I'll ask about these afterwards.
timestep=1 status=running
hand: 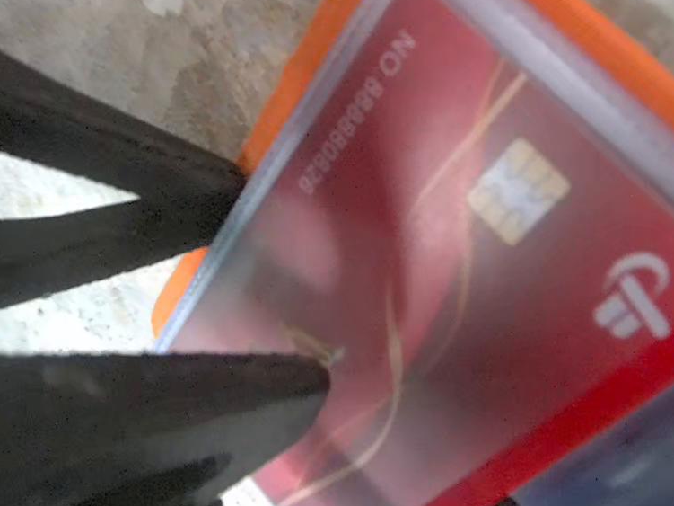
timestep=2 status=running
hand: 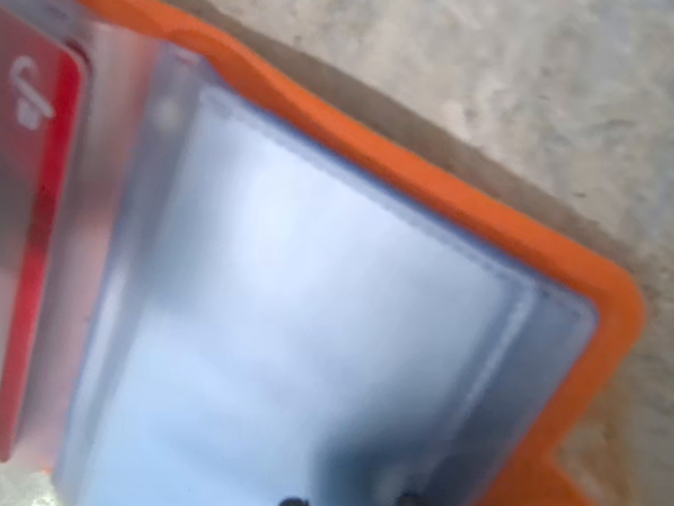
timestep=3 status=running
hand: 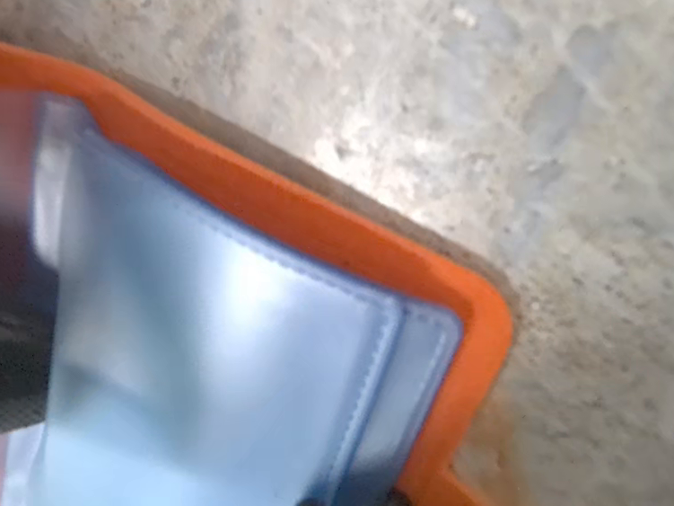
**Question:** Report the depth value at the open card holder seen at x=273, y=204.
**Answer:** 8.5 cm

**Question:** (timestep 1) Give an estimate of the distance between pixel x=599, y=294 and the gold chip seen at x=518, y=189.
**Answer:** 1.5 cm

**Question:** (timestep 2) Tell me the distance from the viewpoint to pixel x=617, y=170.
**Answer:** 7.6 cm

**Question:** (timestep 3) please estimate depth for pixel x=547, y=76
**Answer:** 6.7 cm

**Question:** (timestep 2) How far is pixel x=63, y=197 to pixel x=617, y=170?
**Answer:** 8.4 cm

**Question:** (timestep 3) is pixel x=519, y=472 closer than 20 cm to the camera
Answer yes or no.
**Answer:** yes

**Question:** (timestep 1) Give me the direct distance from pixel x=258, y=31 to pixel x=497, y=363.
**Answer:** 6.1 cm

